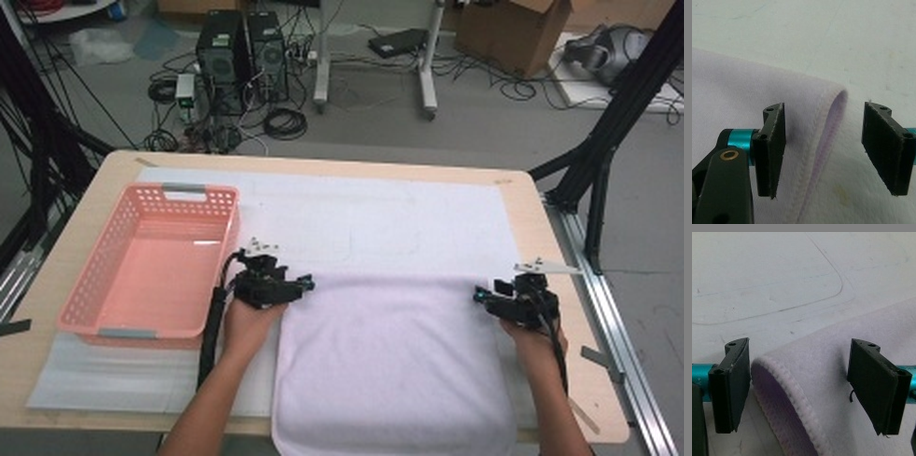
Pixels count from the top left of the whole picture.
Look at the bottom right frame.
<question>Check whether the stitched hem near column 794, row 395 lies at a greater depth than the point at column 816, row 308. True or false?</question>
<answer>False</answer>
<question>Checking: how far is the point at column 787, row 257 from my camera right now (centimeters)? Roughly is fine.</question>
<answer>17 cm</answer>
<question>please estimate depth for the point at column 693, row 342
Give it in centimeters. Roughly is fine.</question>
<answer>10 cm</answer>
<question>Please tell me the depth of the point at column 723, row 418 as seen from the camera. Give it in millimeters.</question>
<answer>64 mm</answer>
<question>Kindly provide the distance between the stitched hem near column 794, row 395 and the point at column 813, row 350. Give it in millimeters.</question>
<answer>34 mm</answer>
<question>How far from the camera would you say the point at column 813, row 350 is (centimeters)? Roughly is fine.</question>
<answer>10 cm</answer>
